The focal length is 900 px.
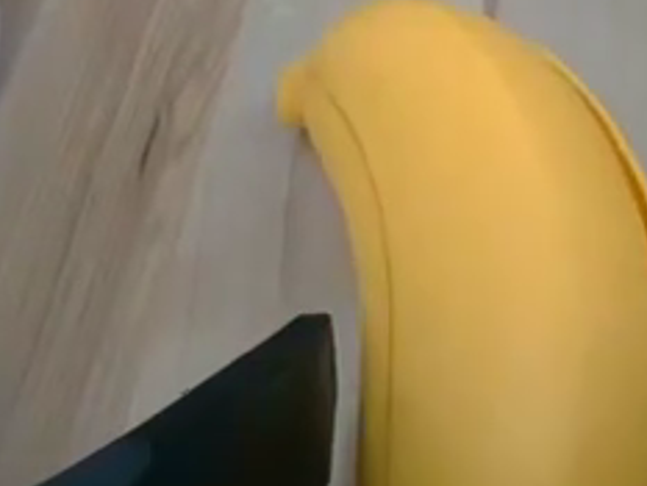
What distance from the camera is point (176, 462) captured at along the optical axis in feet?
0.23

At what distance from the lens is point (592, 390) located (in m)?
0.09

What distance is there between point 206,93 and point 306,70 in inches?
1.02

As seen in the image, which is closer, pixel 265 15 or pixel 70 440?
pixel 70 440

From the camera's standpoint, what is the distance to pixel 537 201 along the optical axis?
9.9 centimetres

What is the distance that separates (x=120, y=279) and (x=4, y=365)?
0.02 meters

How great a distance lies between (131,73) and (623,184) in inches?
3.66

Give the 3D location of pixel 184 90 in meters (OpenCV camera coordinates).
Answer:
(-0.023, -0.026, 0.156)

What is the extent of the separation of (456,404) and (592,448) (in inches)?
0.58

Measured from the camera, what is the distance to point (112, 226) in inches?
5.77

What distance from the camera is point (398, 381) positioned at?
102 mm

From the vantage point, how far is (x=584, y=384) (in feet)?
0.30

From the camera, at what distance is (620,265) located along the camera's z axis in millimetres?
97

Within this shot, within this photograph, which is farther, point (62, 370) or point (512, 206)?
point (62, 370)

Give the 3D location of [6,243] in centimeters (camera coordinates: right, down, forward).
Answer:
(-5.1, 0.0, 15.2)

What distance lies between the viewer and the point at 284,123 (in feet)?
0.48

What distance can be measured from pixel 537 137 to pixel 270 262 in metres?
0.05

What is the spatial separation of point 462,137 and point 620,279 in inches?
1.00

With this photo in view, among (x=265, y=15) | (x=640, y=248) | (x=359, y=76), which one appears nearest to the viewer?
(x=640, y=248)

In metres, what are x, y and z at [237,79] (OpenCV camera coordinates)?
(-0.014, -0.028, 0.154)

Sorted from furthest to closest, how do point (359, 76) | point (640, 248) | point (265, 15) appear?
point (265, 15) → point (359, 76) → point (640, 248)

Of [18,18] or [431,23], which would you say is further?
[18,18]

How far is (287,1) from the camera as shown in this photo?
0.16 metres
